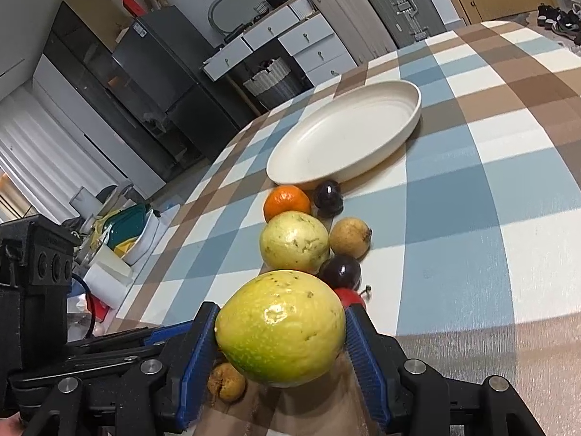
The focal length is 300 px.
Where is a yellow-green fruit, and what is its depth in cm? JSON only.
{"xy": [280, 329], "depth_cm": 10.1}
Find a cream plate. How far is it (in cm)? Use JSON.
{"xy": [358, 129], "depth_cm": 32.7}
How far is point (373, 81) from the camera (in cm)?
42.5
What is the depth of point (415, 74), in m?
0.354
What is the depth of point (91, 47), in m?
1.883
